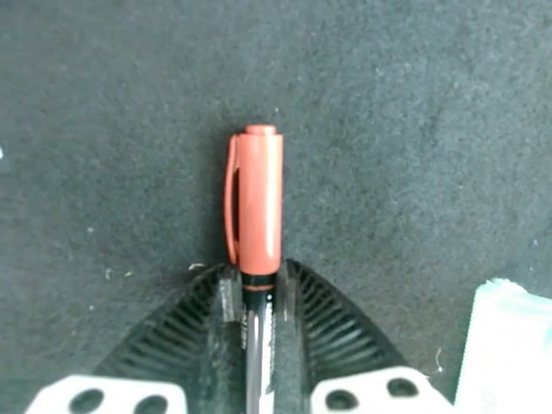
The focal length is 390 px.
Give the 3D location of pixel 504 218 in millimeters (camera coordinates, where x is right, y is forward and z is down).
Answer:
(86, 153, 4)

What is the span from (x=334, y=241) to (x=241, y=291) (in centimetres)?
3.5

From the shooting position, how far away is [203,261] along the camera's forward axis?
0.378 ft

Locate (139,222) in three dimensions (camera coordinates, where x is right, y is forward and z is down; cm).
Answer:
(-4.0, 10.7, 0.4)

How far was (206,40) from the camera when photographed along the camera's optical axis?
0.10 metres

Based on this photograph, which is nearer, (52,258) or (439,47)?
(52,258)

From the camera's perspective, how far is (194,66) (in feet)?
0.34

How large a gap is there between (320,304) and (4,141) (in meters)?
0.09

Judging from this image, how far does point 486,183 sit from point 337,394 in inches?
4.15

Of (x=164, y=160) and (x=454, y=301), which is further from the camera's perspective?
(x=454, y=301)

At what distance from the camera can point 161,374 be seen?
0.08 m

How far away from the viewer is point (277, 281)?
118 millimetres

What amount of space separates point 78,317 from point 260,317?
5.0cm

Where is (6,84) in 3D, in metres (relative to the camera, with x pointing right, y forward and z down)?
(-0.066, 0.091, -0.029)

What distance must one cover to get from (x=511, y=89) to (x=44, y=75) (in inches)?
5.80

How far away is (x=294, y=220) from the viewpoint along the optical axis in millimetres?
123

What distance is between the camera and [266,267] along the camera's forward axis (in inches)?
4.45

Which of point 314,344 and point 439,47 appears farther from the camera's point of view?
point 439,47

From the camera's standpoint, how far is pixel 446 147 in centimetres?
13.6

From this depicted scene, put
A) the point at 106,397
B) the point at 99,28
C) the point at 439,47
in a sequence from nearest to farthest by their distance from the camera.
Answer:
the point at 106,397
the point at 99,28
the point at 439,47

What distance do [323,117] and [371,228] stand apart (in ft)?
0.14

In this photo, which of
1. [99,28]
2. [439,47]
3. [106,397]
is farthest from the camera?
[439,47]

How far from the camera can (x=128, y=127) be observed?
0.10 metres
